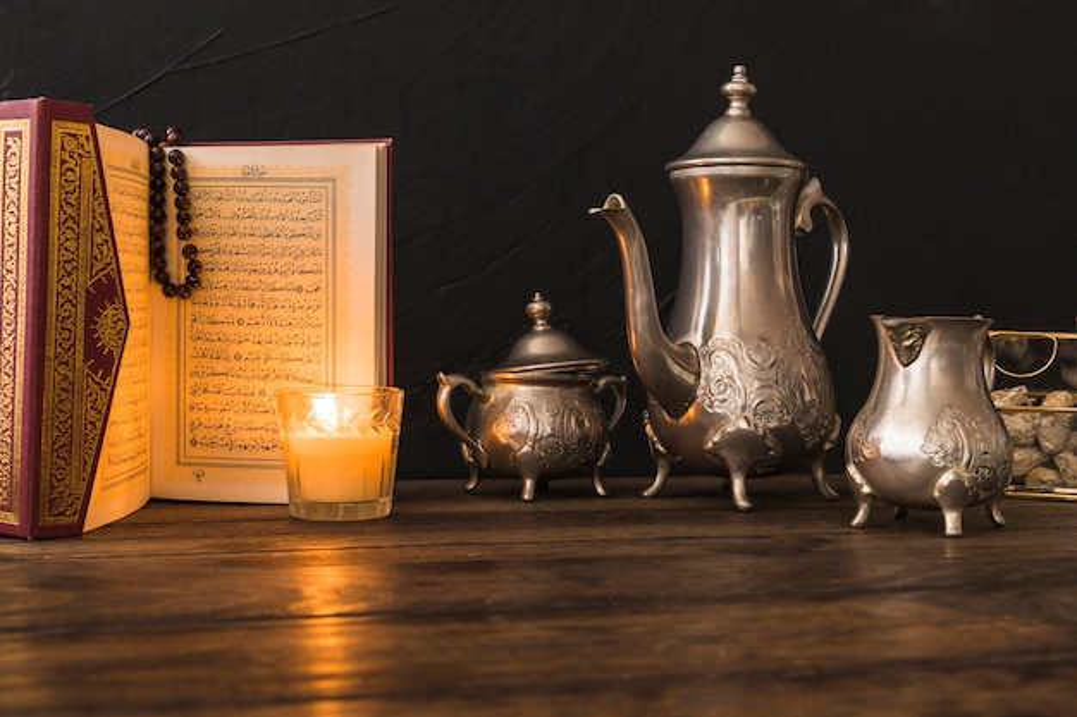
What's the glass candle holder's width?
8 centimeters
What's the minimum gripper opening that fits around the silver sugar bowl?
11 centimeters
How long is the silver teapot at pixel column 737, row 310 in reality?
26 centimeters
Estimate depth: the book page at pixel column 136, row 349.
123 centimeters
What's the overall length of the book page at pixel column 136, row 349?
22 centimeters
